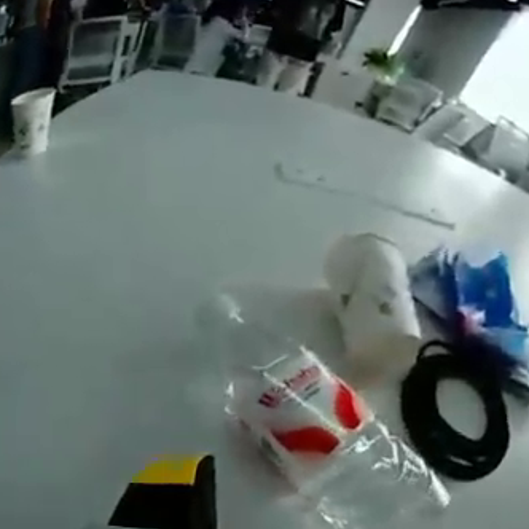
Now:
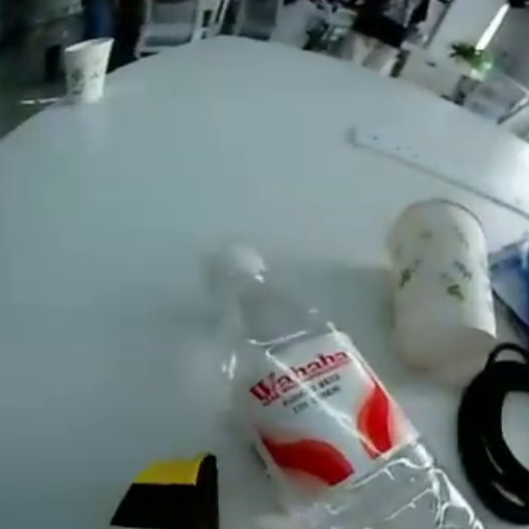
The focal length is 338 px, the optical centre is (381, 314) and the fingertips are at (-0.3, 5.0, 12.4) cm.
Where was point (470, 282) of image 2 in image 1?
[396, 299]
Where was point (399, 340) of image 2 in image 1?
[347, 349]
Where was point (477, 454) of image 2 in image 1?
[421, 429]
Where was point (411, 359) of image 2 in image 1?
[358, 362]
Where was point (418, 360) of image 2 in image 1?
[363, 362]
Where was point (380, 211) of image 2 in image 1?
[312, 239]
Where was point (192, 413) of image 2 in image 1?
[198, 426]
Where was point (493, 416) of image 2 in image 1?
[429, 399]
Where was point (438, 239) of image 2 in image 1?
[368, 269]
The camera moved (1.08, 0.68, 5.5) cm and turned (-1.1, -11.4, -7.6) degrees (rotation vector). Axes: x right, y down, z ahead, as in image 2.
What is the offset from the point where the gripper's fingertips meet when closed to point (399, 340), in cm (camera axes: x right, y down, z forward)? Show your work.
Same point in image 1: (347, 349)
Lens distortion: too large to triangulate
Estimated depth ≈ 19.0 cm
Right of the camera = (x − centre x) × depth / focal length = (399 − 381) × 19.0 / 338 = 1.0 cm
Down from the camera = (y − centre y) × depth / focal length = (340 − 314) × 19.0 / 338 = 1.5 cm
Offset = (right, down, depth) − fingertips = (1.0, 1.5, 19.0) − (-0.3, 5.0, 12.4) = (1.3, -3.5, 6.6) cm
Between the fingers? no
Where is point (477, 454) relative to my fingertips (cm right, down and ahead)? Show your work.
Same point in image 1: (421, 429)
Lens distortion: too large to triangulate
Estimated depth ≈ 16.9 cm
Right of the camera ≈ 5.3 cm
Down from the camera ≈ 7.7 cm
Offset = (right, down, depth) − fingertips = (5.3, 7.7, 16.9) − (-0.3, 5.0, 12.4) = (5.6, 2.7, 4.5) cm
Between the fingers? no
